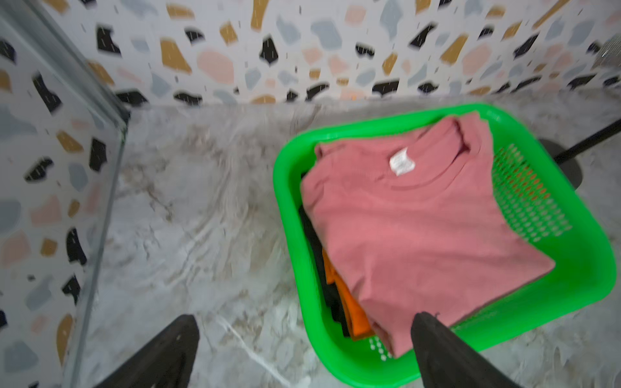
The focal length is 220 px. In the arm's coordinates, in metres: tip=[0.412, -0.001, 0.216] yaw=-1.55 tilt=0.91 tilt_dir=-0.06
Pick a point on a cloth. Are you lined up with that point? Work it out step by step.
Cloth: pixel (359, 326)
Spot straight below the gripper: (292, 312)
Offset right in the image ≈ 0.070 m
Offset up in the image ≈ -0.012 m
Image right, in the arm's axes = (cos(yaw), sin(yaw)) = (cos(-1.55), sin(-1.55)) = (0.021, -1.000)
Image up, in the arm's axes = (-sin(yaw), cos(yaw)) = (1.000, 0.021)
Move = offset right × image right + offset up × image up = 0.070 × (0.021, -1.000) + (-0.012) × (1.000, 0.021) = (-0.011, -0.070) m
Target = tip + move = (0.412, -0.001) + (-0.011, -0.070) = (0.401, -0.071) m
Length of the move = √((-0.011)² + (-0.070)²) = 0.071 m
Lined up (within 0.02 m)? 0.071 ≥ 0.02, so no
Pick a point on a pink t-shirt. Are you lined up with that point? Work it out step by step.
Pink t-shirt: pixel (423, 247)
Spot straight below the gripper: (292, 312)
Offset right in the image ≈ 0.156 m
Offset up in the image ≈ 0.068 m
Image right, in the arm's axes = (cos(yaw), sin(yaw)) = (cos(-1.55), sin(-1.55)) = (0.021, -1.000)
Image up, in the arm's axes = (-sin(yaw), cos(yaw)) = (1.000, 0.021)
Move = offset right × image right + offset up × image up = 0.156 × (0.021, -1.000) + 0.068 × (1.000, 0.021) = (0.071, -0.155) m
Target = tip + move = (0.412, -0.001) + (0.071, -0.155) = (0.483, -0.156) m
Length of the move = √(0.071² + (-0.155)²) = 0.170 m
Lined up (within 0.02 m)? 0.170 ≥ 0.02, so no
